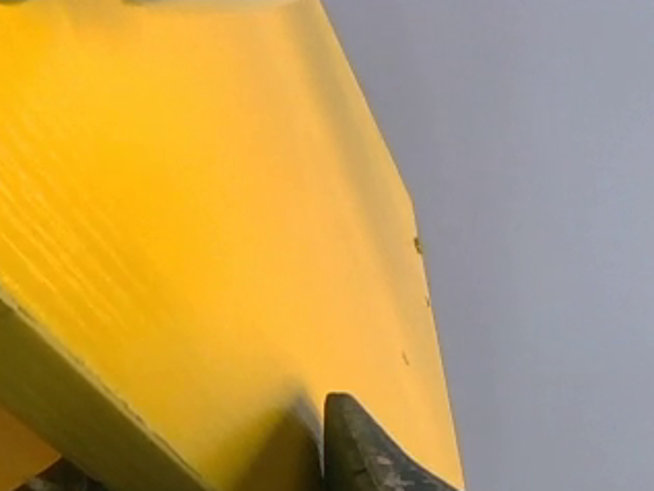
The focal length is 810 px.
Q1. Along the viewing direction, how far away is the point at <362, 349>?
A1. The point at <362, 349> sits about 19.9 cm away.

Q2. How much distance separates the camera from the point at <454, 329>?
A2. I'd estimate 72.7 cm.

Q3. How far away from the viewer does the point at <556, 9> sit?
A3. Its depth is about 63.9 cm.

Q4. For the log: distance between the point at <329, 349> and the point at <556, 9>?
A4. That's roughly 53.6 cm.

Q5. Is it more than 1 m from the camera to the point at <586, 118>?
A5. No.

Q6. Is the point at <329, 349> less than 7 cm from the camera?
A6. No.

